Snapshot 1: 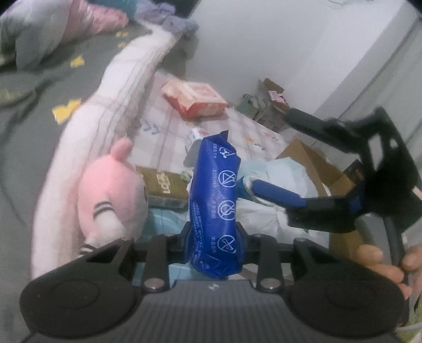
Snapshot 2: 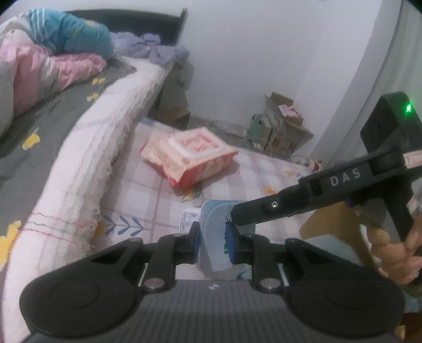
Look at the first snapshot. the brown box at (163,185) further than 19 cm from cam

yes

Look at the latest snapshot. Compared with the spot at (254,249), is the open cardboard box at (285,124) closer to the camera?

no

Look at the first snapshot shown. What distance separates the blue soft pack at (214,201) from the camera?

roughly 13.9 cm

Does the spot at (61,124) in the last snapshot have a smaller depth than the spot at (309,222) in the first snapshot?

no

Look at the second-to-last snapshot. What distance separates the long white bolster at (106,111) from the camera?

roughly 24.9 cm

